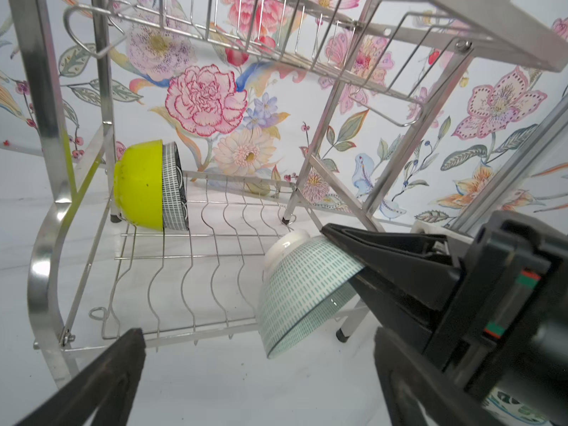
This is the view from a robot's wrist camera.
Pixel (274, 139) or the black-and-white bowl located at (175, 188): which one is farther away from the camera? Answer: pixel (274, 139)
Which sits further from the lens, pixel (516, 128) or pixel (464, 258)? Answer: pixel (516, 128)
depth of pixel (138, 78)
Answer in metres. Answer: 0.419 m
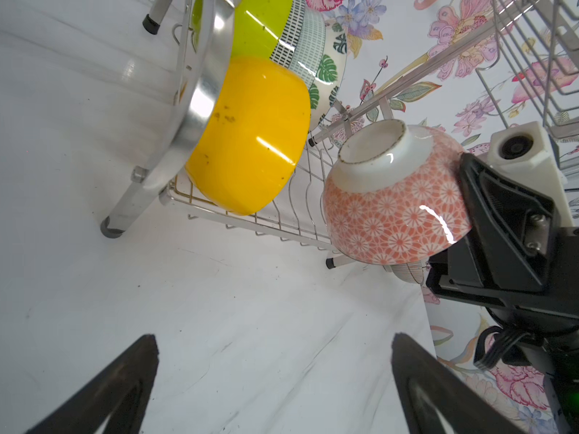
The pink-patterned bowl located at (393, 210) or pixel (516, 177): which one is farther away from the camera? Answer: pixel (516, 177)
Which sits further from the lens, pixel (404, 112) or the orange-yellow bowl located at (250, 143)? Answer: pixel (404, 112)
depth of pixel (51, 295)
Answer in metres. Answer: 0.148 m
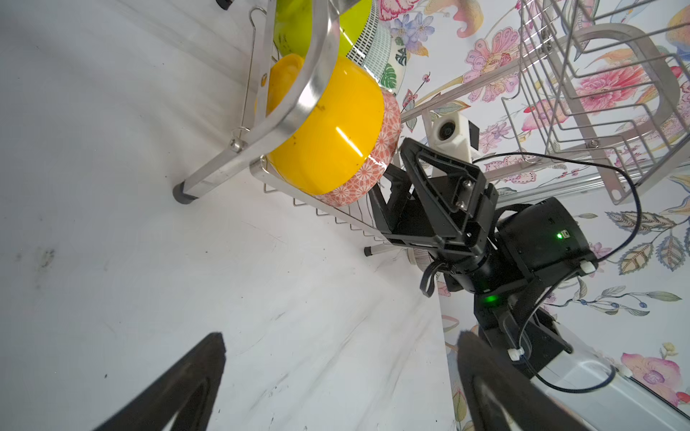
Pixel (624, 26) or the dotted white bowl located at (363, 39): which one is farther away from the camera? Answer: pixel (624, 26)
Which sits further from the lens, pixel (211, 241) or pixel (341, 109)? Answer: pixel (211, 241)
depth of pixel (79, 313)
Answer in metres. Answer: 0.134 m
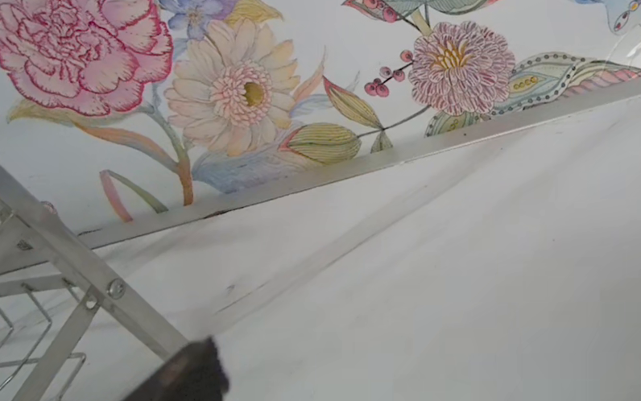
Pixel (129, 155) or pixel (636, 341): which one is farther away from the camera? Answer: pixel (129, 155)
Which sits further from the lens, pixel (575, 262) or pixel (221, 200)? Answer: pixel (221, 200)
depth of pixel (158, 125)
Answer in metres. Answer: 0.541 m
